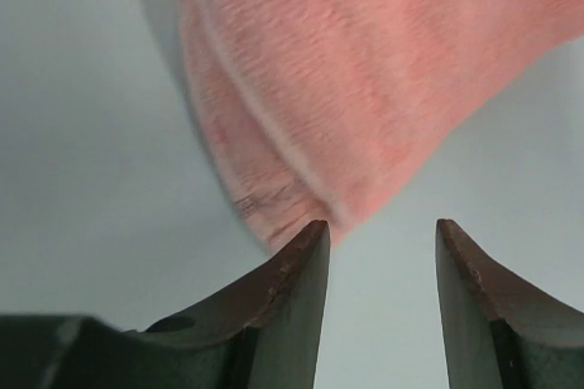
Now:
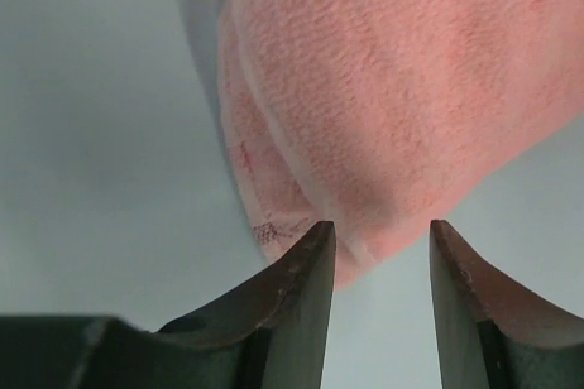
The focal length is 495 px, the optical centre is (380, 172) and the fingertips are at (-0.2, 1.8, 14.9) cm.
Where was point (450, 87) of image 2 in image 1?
[408, 41]
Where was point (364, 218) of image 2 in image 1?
[343, 178]
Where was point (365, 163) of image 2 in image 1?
[339, 121]
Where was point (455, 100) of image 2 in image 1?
[414, 54]
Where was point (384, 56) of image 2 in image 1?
[347, 12]
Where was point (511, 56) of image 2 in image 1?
[459, 7]
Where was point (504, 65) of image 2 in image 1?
[454, 16]
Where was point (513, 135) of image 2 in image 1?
[470, 88]
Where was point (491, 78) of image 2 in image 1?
[443, 30]
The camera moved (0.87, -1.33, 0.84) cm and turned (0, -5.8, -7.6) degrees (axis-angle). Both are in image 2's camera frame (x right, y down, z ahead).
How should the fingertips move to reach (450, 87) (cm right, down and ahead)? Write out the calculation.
In image 1: (408, 41)
Lens distortion: small
Without the rotation = (408, 41) rotated by (0, 5.8, 7.6) degrees = (476, 48)
Disparity in y = 48 - 87 = -39 px
Pixels from centre = 48 - 172 = -124 px
Depth = (focal length * move down - pixels from centre * move ahead) / disparity = (495 * (-1.33) - (-124) * 0.84) / (-39) = (-658.35 - (-104.16)) / (-39) = -554.19 / (-39) = 14.2 cm
Right of the camera = (x - centre x) * depth / focal length = (450 - 380) * 14.2 / 495 = 2.0 cm
Down from the camera = (y - centre y) * depth / focal length = (87 - 172) * 14.2 / 495 = -2.4 cm
Offset = (right, down, depth) - fingertips = (2.0, -2.4, 14.2) - (-0.2, 1.8, 14.9) = (2.2, -4.2, -0.7) cm
Between the fingers? no
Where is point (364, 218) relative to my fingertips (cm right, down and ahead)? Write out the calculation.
In image 1: (343, 178)
Lens distortion: small
Without the rotation = (343, 178) rotated by (0, 5.8, 7.6) degrees = (393, 176)
Disparity in y = 176 - 218 = -42 px
Pixels from centre = 176 - 172 = 4 px
Depth = (focal length * move down - pixels from centre * move ahead) / disparity = (495 * (-1.33) - 4 * 0.84) / (-42) = (-658.35 - 3.36) / (-42) = -661.71 / (-42) = 15.8 cm
Right of the camera = (x - centre x) * depth / focal length = (364 - 380) * 15.8 / 495 = -0.5 cm
Down from the camera = (y - centre y) * depth / focal length = (218 - 172) * 15.8 / 495 = 1.5 cm
Offset = (right, down, depth) - fingertips = (-0.5, 1.5, 15.8) - (-0.2, 1.8, 14.9) = (-0.3, -0.3, 0.9) cm
Between the fingers? maybe
